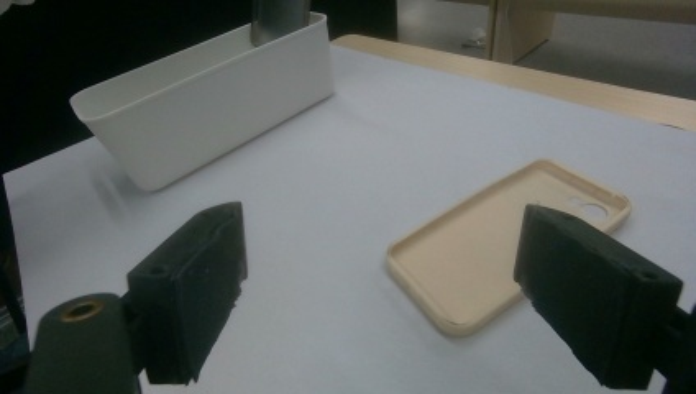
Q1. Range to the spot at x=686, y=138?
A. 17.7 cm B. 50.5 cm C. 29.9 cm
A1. C.

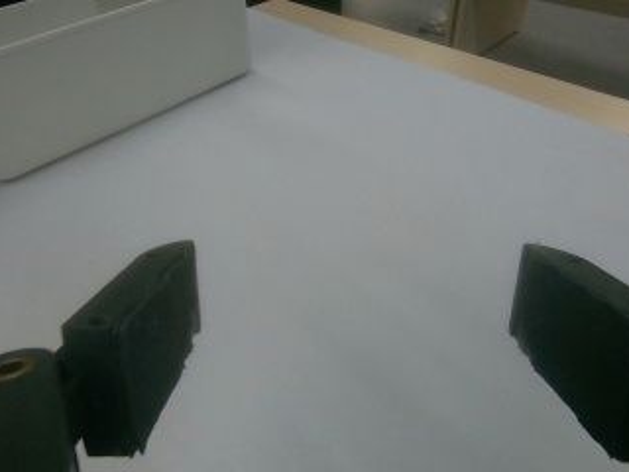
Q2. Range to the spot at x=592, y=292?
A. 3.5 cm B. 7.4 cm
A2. B.

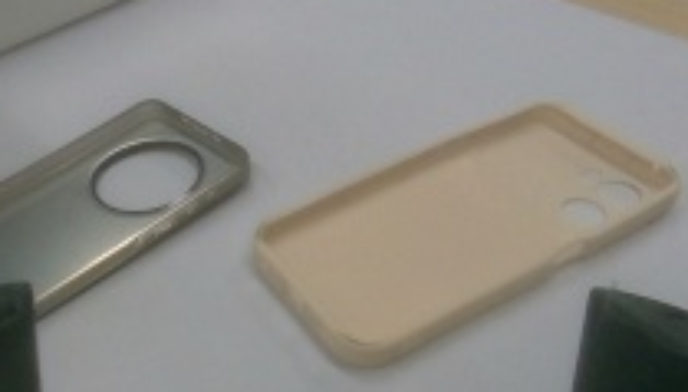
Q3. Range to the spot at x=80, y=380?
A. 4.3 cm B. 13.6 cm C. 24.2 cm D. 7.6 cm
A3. C.

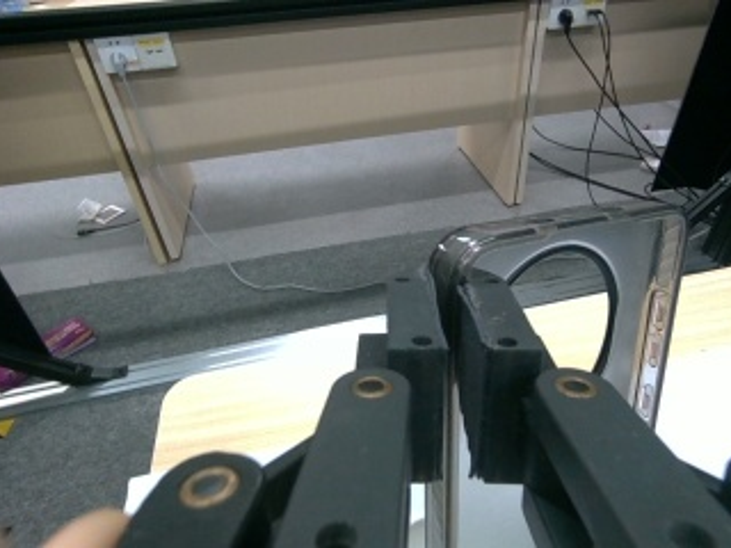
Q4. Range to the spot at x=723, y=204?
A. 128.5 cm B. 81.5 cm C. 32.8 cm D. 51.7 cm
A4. A.

